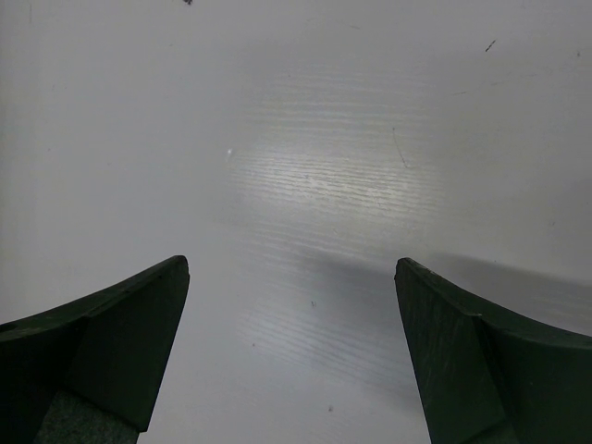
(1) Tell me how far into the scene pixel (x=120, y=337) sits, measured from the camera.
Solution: approximately 9.6 cm
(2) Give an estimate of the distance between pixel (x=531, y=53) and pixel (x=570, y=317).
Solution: approximately 12.0 cm
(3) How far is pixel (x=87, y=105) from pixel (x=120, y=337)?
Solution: approximately 26.2 cm
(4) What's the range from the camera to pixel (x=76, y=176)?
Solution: approximately 29.8 cm
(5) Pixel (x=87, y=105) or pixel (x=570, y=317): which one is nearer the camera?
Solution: pixel (x=570, y=317)
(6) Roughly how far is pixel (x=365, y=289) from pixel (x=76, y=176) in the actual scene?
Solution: approximately 25.5 cm
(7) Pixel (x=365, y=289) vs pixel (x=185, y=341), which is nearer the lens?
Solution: pixel (x=365, y=289)
